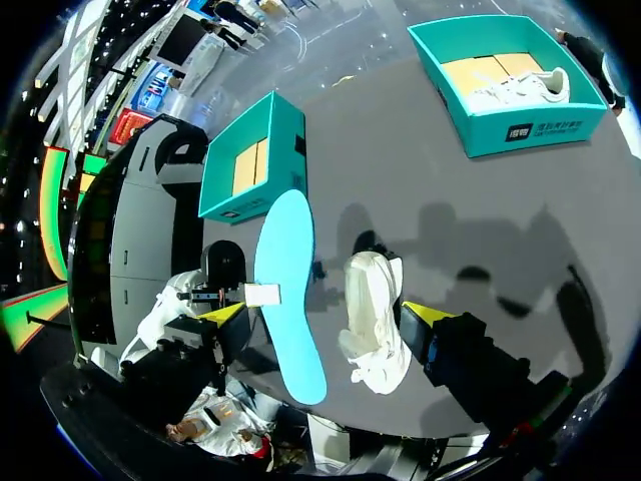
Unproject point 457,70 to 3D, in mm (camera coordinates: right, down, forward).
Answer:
(277, -335, 283)

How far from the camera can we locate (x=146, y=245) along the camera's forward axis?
1746 millimetres

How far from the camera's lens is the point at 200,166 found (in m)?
0.689

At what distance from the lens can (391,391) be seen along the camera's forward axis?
0.301m

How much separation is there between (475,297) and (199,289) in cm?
43.6

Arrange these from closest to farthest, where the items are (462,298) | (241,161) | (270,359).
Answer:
(462,298) < (270,359) < (241,161)

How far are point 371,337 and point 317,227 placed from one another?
0.293 m

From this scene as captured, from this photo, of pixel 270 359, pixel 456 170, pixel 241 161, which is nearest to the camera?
pixel 456 170

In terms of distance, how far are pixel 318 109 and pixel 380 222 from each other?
40.2 cm

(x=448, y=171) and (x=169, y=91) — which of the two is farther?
(x=169, y=91)

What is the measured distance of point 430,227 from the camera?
0.367 m

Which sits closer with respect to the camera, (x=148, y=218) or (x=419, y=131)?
(x=419, y=131)

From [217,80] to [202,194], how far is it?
15.420 feet

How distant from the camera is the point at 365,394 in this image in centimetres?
37.4

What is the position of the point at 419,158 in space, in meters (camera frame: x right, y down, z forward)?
(0.195, -0.149, 0.393)

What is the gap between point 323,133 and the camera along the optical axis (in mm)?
548

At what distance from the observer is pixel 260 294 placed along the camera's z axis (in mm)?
216

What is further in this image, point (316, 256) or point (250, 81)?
point (250, 81)

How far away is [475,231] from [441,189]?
0.344ft

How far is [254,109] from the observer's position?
54.5 cm

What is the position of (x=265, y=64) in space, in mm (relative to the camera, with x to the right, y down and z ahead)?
(-968, -2715, 2593)

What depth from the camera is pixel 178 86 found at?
4.087 m

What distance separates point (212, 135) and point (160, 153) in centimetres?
113.4
